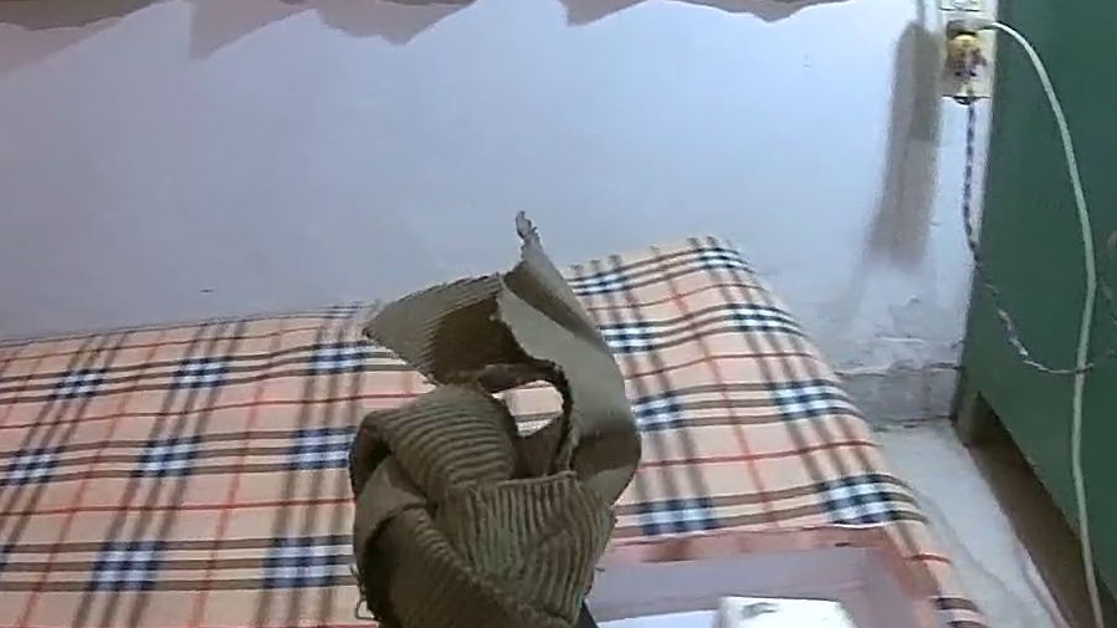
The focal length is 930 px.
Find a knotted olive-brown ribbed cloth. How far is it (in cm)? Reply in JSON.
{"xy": [478, 535], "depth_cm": 12.0}
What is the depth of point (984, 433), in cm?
115.9
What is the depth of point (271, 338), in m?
0.66
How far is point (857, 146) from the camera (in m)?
1.06
